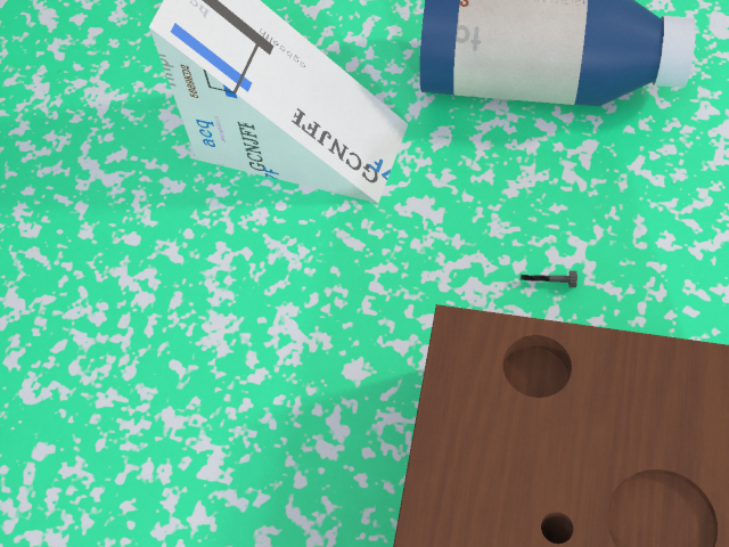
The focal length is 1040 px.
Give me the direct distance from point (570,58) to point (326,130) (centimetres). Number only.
11
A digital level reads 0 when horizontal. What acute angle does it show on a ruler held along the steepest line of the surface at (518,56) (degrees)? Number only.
56
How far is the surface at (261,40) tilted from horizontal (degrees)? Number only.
45
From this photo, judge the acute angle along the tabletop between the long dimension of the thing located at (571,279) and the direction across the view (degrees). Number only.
4
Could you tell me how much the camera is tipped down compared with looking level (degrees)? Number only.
61
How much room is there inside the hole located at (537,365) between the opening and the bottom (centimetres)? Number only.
1
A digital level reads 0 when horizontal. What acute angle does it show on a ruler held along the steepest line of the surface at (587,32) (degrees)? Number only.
30
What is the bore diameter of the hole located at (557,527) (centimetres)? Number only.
1
